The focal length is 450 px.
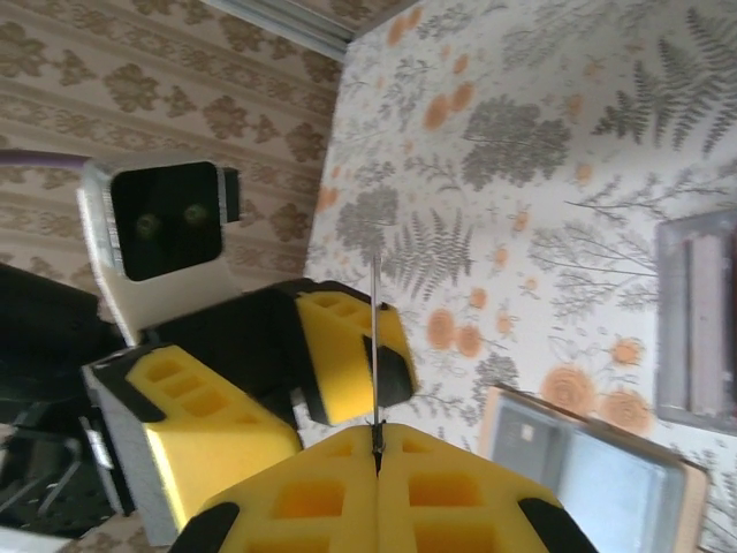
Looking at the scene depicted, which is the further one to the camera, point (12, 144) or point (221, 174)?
point (12, 144)

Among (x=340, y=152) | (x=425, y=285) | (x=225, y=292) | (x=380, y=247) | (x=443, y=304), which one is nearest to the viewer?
(x=225, y=292)

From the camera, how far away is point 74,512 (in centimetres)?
24.5

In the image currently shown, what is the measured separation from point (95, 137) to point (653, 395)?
2.360ft

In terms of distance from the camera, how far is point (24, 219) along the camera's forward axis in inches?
23.76

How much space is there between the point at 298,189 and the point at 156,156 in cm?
63.7

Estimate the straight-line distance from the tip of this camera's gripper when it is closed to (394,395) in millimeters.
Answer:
64

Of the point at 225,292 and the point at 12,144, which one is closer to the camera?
the point at 225,292

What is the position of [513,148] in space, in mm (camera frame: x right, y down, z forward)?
(124, -113, 395)

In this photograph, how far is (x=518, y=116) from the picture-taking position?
394 millimetres

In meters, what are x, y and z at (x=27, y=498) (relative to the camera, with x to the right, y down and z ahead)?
(-0.180, 0.116, 0.233)

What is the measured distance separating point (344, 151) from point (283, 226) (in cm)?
18.5

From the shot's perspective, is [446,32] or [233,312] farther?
[446,32]

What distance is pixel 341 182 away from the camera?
2.214 ft

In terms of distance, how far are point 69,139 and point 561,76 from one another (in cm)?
62.6

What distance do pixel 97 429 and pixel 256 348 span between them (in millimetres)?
64

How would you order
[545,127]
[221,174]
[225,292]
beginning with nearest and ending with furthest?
1. [221,174]
2. [225,292]
3. [545,127]

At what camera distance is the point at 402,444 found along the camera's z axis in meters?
0.081

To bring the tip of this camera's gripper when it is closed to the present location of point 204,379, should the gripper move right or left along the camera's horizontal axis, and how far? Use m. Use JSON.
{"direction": "left", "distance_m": 0.051}

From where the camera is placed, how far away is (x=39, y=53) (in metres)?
0.586

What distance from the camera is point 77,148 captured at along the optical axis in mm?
621

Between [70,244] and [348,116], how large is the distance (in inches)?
17.44

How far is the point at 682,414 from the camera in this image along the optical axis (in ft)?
0.843

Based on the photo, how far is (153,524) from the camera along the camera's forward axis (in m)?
0.134

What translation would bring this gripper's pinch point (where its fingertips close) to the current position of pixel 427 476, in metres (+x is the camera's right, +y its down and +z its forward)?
(0.008, -0.004, -0.023)

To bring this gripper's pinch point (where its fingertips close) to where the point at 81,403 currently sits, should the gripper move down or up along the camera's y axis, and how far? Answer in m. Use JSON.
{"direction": "down", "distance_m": 0.031}

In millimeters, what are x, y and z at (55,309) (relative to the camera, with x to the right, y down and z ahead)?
(-147, 15, 207)
